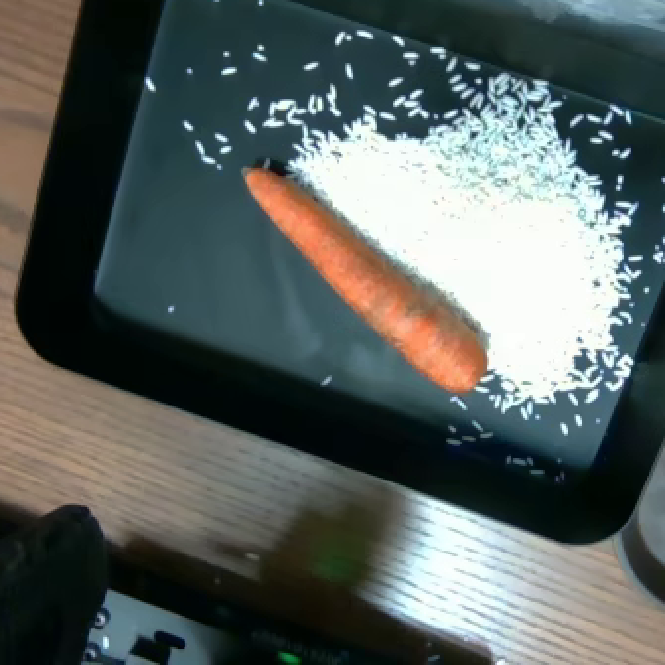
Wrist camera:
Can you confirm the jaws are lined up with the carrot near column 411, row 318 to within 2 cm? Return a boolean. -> false
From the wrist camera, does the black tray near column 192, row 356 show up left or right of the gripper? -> left
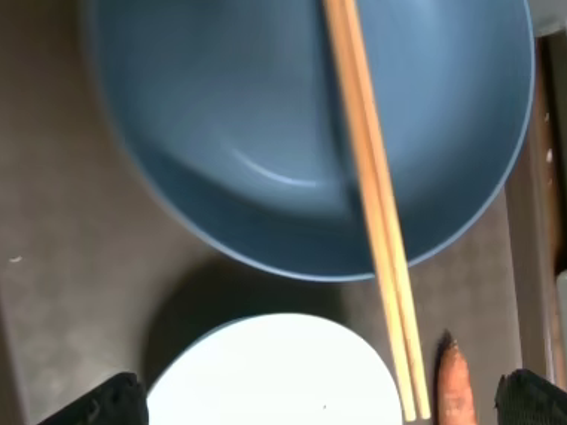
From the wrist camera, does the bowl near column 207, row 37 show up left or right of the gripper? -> left
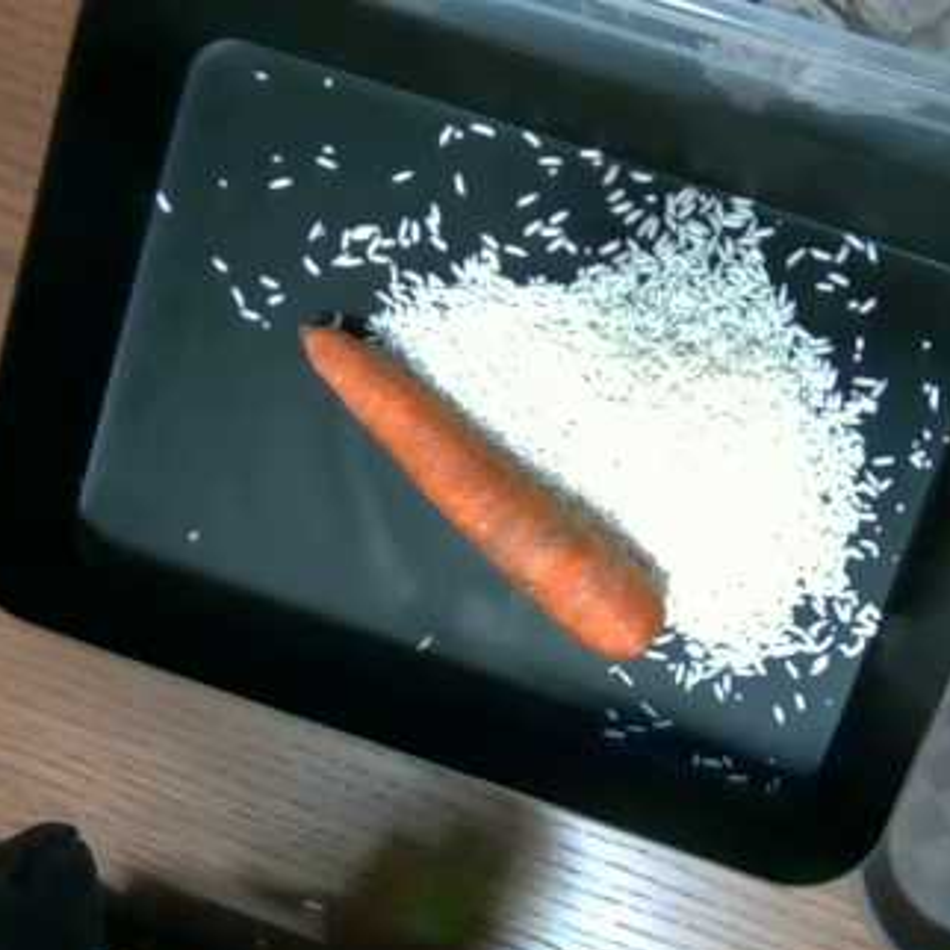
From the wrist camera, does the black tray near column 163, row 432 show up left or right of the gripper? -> left
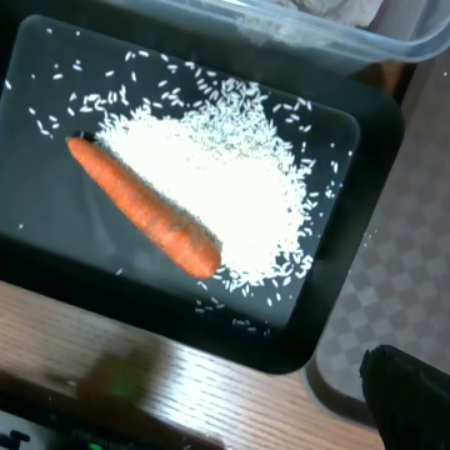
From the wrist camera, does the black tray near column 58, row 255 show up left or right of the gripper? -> left
